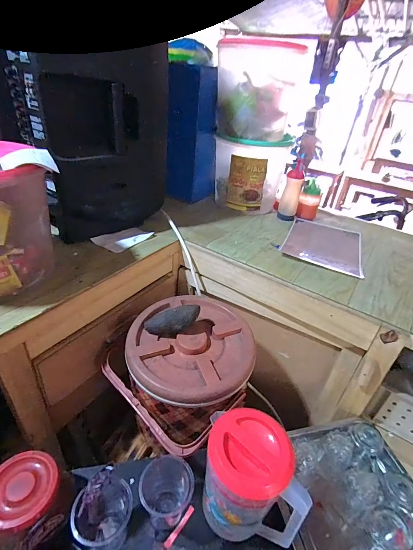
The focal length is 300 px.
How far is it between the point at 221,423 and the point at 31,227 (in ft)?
1.583

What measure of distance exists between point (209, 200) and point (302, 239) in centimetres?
36.9

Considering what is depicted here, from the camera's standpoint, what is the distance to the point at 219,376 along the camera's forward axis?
1.900 ft

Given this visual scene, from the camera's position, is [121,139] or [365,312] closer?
[365,312]

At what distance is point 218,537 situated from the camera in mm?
529

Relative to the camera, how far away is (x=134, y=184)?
2.469ft

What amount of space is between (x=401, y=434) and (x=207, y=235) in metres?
0.704

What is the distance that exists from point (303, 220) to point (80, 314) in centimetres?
74.0

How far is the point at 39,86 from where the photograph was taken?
0.568 metres

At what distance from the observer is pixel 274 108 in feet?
2.784

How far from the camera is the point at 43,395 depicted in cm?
61.7

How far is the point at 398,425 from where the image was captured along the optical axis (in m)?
0.736

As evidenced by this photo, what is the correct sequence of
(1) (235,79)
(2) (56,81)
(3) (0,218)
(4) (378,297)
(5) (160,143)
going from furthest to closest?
1. (1) (235,79)
2. (5) (160,143)
3. (4) (378,297)
4. (2) (56,81)
5. (3) (0,218)

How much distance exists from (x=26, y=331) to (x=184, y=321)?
0.952 ft

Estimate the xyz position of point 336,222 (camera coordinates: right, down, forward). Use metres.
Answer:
(0.435, -0.175, 1.001)

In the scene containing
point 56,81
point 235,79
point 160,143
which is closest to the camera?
point 56,81

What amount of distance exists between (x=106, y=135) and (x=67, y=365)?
0.510m

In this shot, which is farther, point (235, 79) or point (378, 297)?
point (235, 79)

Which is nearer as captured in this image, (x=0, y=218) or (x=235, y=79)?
(x=0, y=218)

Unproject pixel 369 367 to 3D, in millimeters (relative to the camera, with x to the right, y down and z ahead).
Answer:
(341, 195, 628)

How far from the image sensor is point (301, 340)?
0.773 m

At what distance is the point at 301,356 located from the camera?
788 mm

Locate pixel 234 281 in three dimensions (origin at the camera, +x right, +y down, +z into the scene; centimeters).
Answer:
(7.2, 1.6, 77.2)
